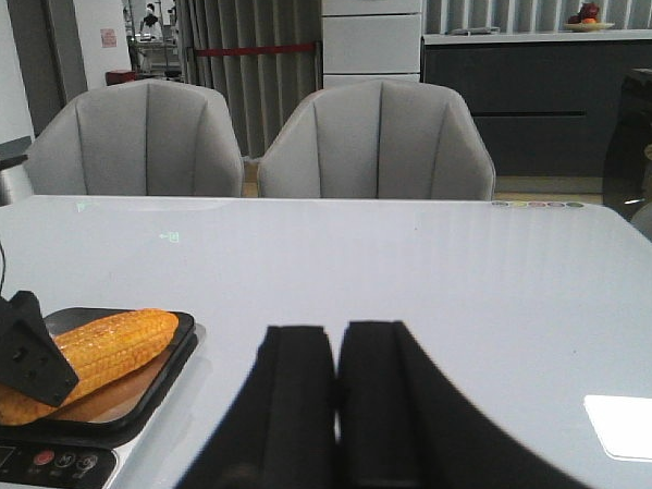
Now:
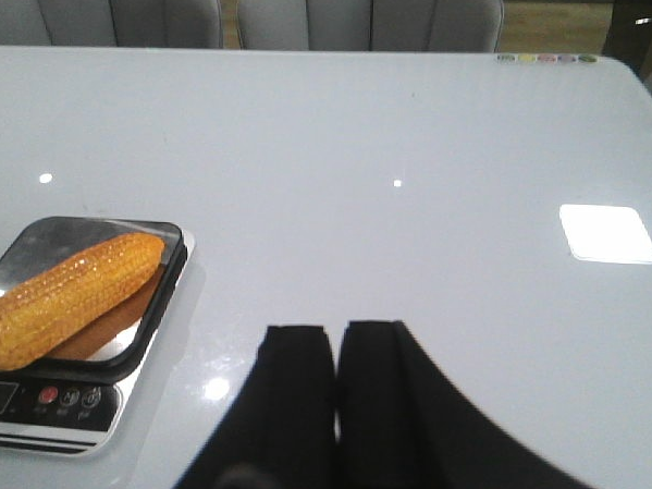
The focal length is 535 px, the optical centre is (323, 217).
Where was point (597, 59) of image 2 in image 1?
[584, 205]
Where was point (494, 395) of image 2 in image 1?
hidden
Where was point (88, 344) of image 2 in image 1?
[92, 409]
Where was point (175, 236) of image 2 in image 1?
[187, 323]
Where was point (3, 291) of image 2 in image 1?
hidden
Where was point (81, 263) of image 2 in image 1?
[98, 327]
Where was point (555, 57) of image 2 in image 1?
[545, 203]
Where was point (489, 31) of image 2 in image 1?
[483, 188]
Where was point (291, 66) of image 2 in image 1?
[304, 209]
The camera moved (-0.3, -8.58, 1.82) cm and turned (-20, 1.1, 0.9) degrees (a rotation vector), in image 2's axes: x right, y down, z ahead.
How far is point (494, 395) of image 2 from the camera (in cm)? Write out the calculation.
Match in image 1: hidden, so can't triangulate
Depth ≈ 36.8 cm
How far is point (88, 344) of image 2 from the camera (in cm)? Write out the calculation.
Match in image 1: (92, 409)
Lens distortion: small
With the camera's turn undone = (92, 409) rotated by (20, -1.1, -0.9) degrees = (95, 219)
Shift in y = 219 - 344 = -125 px
Pixels from centre = 219 - 217 = 2 px
Depth = (focal length · move down - pixels from centre · move ahead) / shift = (535 · (-8.58) - 2 · 1.82) / (-125) = (-4590.3 - 3.64) / (-125) = -4593.94 / (-125) = 36.8 cm
